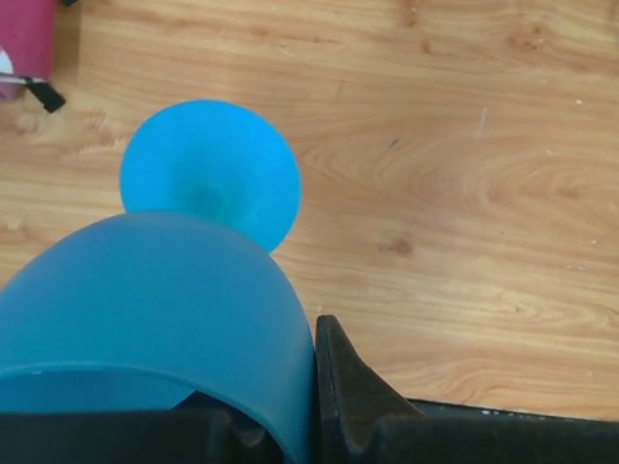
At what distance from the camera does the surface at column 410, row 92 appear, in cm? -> roughly 38.7 centimeters
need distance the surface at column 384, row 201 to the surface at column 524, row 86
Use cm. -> roughly 12.7 centimeters
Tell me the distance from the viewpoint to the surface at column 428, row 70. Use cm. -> roughly 38.5 centimeters
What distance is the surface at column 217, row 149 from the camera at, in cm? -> roughly 21.5 centimeters
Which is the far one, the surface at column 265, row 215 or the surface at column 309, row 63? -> the surface at column 309, row 63
